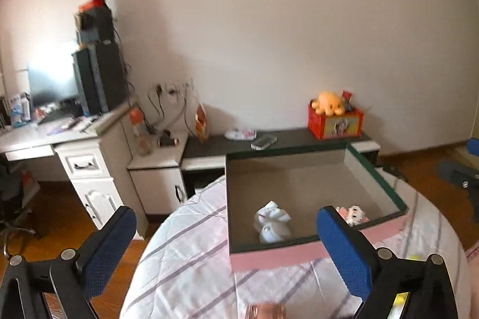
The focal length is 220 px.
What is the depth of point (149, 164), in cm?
109.2
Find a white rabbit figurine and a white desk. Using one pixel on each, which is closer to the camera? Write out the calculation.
White rabbit figurine: at (271, 222), depth ≈ 28.1 cm
White desk: at (63, 152), depth ≈ 84.8 cm
Comparison: 28.1 < 84.8
Answer: white rabbit figurine
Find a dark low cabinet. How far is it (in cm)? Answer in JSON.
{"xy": [282, 138], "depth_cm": 128.4}
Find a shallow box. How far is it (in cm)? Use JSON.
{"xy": [275, 253], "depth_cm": 24.2}
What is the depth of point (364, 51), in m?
1.173
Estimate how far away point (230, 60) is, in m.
1.221
